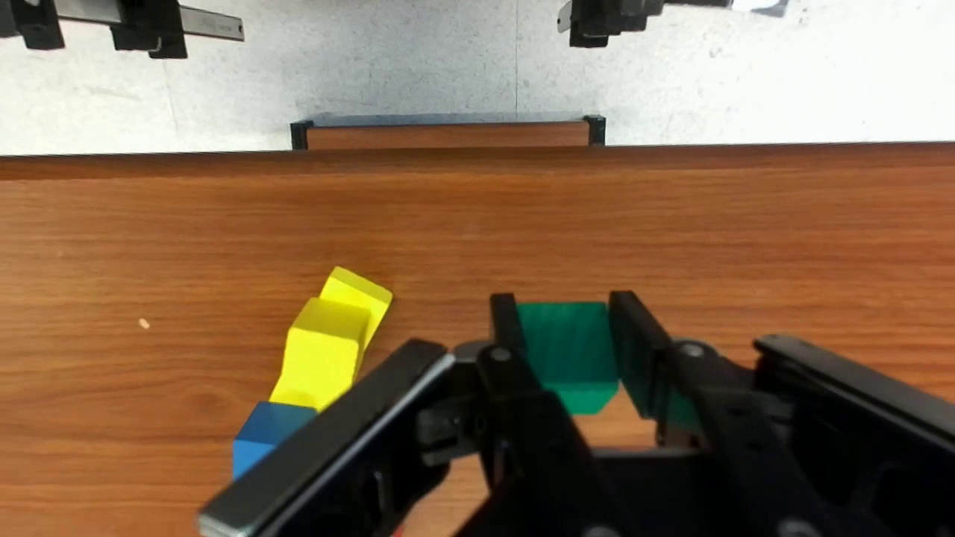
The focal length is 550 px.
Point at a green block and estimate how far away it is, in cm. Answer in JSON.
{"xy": [565, 327], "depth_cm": 17.5}
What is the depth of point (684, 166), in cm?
23.4
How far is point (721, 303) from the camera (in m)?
0.252
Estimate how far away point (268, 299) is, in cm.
26.1
